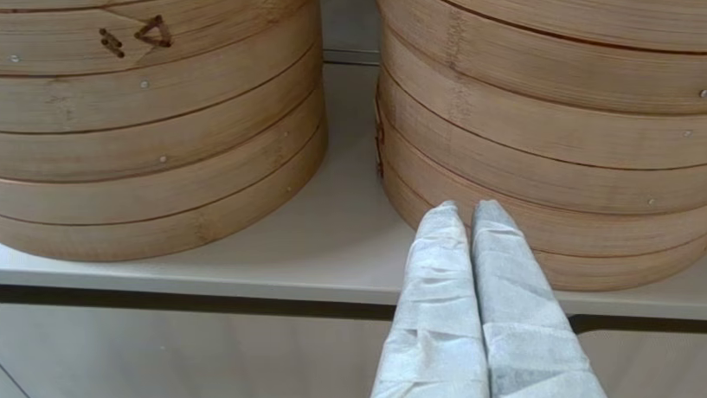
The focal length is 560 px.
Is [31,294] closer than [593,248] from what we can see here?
No

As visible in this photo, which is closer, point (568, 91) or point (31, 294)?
point (568, 91)

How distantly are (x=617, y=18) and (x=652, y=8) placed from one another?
12 millimetres

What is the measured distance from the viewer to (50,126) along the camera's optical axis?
0.939ft

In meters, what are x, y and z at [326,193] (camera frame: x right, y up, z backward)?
(-0.016, 0.003, -0.364)

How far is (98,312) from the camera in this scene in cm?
33.1

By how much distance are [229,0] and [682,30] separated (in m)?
0.199

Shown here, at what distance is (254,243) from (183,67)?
10.3 cm

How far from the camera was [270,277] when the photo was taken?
307mm

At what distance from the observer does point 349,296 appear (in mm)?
292

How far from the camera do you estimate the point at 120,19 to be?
261 mm

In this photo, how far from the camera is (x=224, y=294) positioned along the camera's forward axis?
30.7 cm

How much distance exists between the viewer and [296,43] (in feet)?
1.069

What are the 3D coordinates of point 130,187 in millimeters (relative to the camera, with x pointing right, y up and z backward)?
(-117, 5, -313)

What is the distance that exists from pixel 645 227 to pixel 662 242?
19 mm

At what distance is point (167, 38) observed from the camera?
274mm

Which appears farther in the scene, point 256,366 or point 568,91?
point 256,366

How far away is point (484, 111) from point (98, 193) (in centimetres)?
20.5

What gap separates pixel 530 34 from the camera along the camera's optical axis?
210 mm

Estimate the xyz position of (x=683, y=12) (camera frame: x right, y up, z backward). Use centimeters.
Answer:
(11.4, 6.5, -18.5)

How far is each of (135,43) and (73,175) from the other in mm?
80
